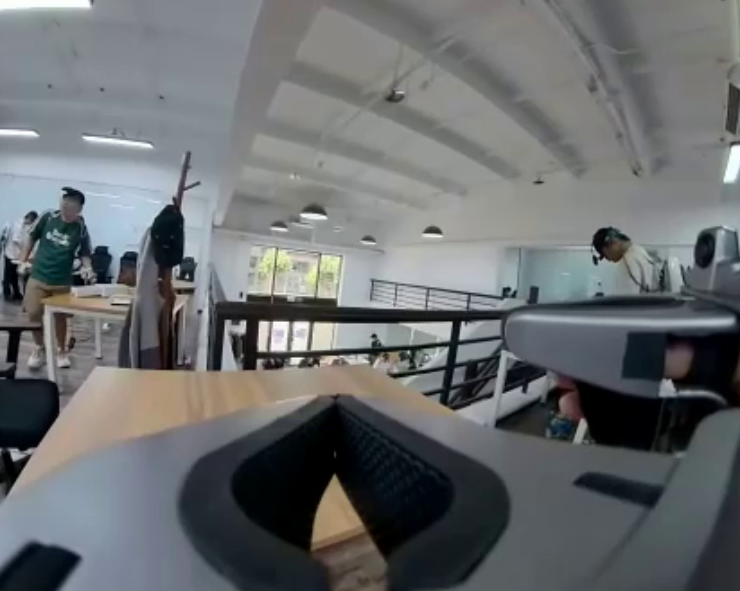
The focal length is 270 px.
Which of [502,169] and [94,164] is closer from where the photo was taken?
[94,164]

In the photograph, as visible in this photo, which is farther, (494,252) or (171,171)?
(494,252)

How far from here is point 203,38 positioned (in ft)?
5.943

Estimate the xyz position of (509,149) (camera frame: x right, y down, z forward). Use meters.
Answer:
(2.621, -2.580, 4.337)

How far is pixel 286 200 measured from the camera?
236.50 inches

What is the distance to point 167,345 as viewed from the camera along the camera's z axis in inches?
43.67

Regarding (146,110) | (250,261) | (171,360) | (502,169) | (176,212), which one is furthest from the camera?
(250,261)

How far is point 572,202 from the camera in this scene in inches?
190.56

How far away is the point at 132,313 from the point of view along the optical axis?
951 millimetres

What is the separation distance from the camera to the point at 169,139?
3659 mm

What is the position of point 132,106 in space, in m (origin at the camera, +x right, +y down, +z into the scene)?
(-3.757, -2.987, 2.702)

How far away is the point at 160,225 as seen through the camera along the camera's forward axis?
3.000ft

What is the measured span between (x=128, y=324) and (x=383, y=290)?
6.214m

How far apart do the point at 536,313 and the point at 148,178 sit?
588.5 centimetres

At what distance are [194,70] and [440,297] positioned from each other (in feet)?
21.585

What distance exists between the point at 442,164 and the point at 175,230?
5.505m

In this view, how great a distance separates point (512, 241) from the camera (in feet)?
19.018

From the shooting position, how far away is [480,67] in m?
2.347

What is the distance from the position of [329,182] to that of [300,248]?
5.575 ft

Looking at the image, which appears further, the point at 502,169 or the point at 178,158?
the point at 502,169

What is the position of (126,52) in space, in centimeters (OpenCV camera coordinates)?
(-281.7, -285.4, 165.5)

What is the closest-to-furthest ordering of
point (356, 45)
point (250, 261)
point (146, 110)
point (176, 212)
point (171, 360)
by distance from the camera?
1. point (176, 212)
2. point (171, 360)
3. point (356, 45)
4. point (146, 110)
5. point (250, 261)

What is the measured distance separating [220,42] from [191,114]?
1861mm
